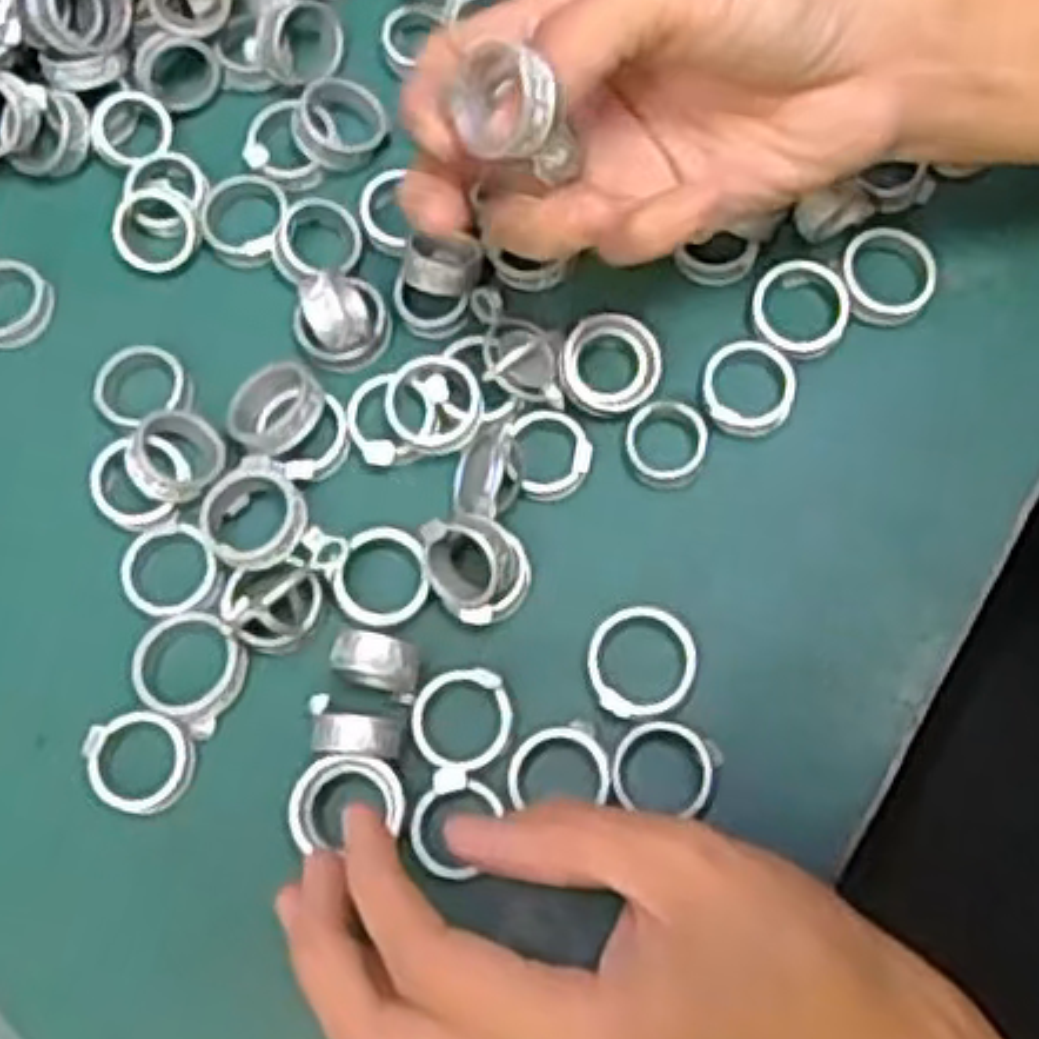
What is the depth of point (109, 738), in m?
0.361
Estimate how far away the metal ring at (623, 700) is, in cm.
37.1
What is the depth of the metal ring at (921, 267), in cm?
41.2
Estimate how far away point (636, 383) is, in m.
0.395
